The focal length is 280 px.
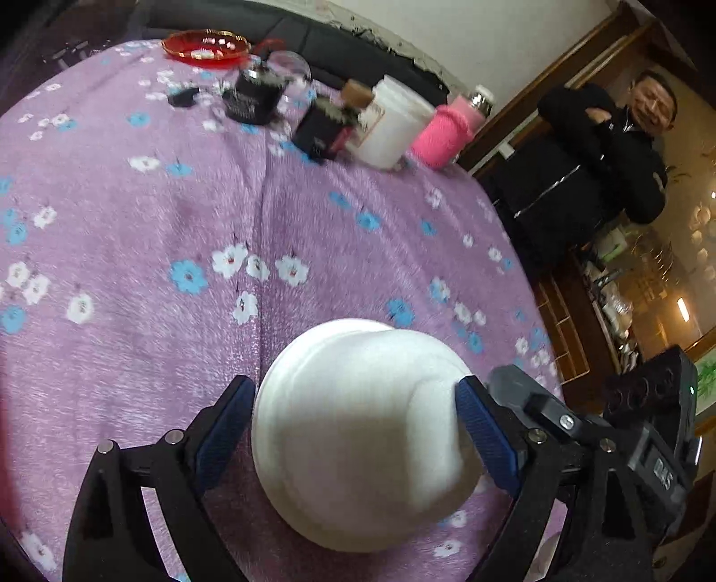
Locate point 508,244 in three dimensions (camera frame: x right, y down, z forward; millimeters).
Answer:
(294, -111, 470)

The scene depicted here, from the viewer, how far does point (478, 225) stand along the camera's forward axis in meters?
0.42

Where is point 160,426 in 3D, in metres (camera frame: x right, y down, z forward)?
(-0.091, 0.058, 0.093)

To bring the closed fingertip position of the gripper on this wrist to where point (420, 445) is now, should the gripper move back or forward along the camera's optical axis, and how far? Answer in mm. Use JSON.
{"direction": "back", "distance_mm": 27}

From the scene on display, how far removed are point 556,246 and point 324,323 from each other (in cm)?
76.3

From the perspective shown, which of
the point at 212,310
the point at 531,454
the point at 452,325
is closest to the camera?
the point at 531,454

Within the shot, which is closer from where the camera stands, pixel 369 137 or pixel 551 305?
pixel 369 137

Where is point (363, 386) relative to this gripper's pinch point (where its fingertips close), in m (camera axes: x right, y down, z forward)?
(0.003, 0.001, -0.018)

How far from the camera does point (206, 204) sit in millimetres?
163

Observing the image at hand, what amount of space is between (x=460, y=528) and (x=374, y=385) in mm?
160

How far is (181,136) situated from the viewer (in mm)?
176

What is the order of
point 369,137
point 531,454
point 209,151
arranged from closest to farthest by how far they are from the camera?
point 531,454, point 209,151, point 369,137

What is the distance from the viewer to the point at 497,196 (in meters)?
0.71

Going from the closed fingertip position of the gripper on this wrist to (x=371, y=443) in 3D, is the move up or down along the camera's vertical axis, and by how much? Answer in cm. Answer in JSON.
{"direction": "down", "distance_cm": 2.5}

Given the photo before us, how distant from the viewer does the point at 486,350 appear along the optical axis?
0.880 ft

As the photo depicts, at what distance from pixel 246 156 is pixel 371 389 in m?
0.22

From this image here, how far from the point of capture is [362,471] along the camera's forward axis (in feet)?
0.33

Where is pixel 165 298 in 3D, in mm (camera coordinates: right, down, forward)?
(-103, -1, 122)

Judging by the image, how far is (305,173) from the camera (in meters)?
0.24

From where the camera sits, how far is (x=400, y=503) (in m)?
0.10

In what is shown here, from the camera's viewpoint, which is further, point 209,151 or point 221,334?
point 209,151

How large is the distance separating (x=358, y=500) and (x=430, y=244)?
265 millimetres

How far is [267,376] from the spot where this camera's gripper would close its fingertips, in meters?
0.04

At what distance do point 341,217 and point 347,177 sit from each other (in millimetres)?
72

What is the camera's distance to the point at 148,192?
13.8cm

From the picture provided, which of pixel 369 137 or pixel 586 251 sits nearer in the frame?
pixel 369 137
